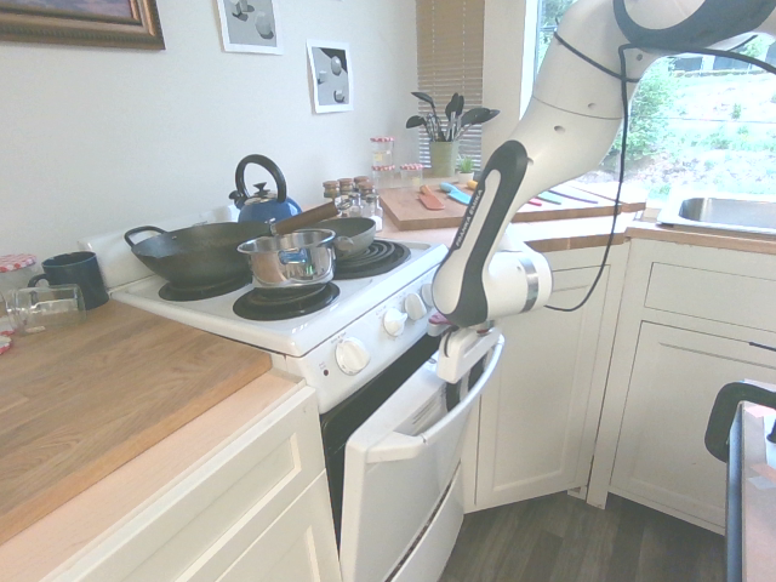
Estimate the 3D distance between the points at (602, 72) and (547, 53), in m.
0.071
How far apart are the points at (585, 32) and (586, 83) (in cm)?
4.9
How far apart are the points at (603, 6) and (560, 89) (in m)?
0.083
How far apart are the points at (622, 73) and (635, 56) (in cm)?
1.9
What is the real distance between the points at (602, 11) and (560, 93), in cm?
8.3
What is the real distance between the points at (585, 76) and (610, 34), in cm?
4.3
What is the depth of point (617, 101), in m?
0.523
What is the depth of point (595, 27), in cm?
49.1
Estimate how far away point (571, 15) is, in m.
0.510
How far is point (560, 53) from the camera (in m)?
0.520
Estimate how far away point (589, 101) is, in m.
0.518
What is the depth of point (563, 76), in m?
0.521
